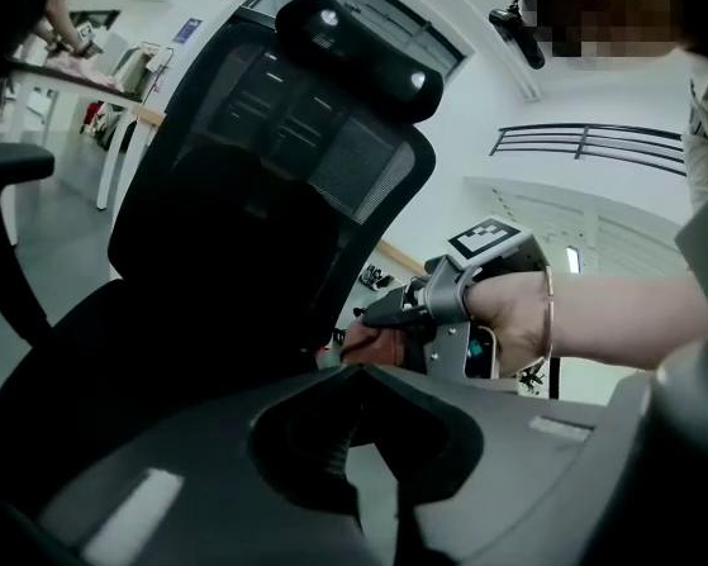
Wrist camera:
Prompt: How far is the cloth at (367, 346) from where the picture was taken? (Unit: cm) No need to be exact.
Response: 20 centimeters, roughly.

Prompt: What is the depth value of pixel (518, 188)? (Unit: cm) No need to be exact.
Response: It's about 193 centimeters away.

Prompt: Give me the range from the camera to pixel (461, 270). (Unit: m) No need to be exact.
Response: It's roughly 0.13 meters from the lens.

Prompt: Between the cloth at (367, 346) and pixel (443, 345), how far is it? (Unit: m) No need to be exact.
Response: Somewhere around 0.10 meters.

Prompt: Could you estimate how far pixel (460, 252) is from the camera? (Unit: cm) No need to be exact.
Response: Estimated at 14 centimeters.

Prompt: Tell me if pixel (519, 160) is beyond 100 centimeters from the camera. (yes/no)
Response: Yes.

